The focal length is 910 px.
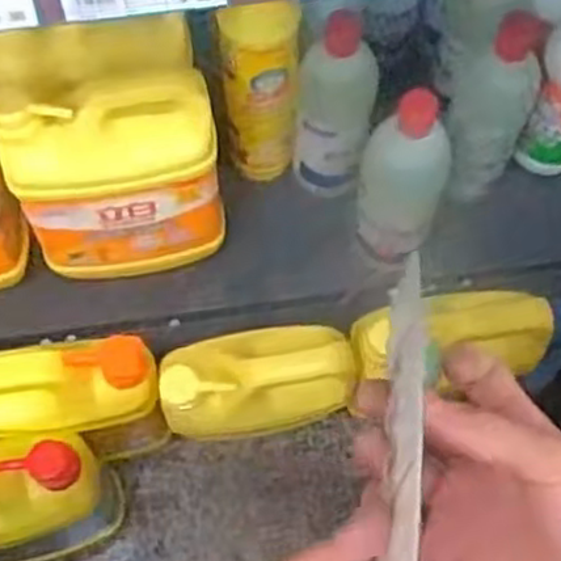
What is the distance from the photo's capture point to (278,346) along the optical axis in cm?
67.5

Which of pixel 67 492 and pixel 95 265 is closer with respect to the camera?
pixel 67 492

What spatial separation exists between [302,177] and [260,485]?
0.940 ft

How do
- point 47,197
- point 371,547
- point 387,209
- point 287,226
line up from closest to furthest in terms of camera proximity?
point 371,547 → point 47,197 → point 387,209 → point 287,226

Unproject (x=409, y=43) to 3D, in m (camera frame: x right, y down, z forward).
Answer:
(0.113, -0.207, 0.794)

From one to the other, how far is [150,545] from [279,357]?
10.52 inches

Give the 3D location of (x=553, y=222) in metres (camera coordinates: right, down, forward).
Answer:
(0.251, -0.054, 0.832)

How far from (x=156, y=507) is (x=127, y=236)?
27.3cm

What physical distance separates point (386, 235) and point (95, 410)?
10.29 inches

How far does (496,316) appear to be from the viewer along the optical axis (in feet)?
2.175

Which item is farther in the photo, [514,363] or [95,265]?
[95,265]

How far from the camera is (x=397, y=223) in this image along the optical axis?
706 mm

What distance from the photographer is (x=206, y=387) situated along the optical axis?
2.140ft

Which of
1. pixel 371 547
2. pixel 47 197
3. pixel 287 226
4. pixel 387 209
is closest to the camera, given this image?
pixel 371 547

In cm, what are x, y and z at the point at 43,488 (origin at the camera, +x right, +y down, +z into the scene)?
(-16.5, 14.5, 63.8)

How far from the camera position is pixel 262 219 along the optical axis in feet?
2.680

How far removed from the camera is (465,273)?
849 millimetres

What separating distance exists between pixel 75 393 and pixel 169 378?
7.2 cm

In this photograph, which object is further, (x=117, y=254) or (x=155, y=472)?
(x=155, y=472)

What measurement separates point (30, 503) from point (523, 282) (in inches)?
18.92

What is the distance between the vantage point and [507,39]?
0.649 m

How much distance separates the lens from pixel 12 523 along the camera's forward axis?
643mm

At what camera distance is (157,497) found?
0.834m
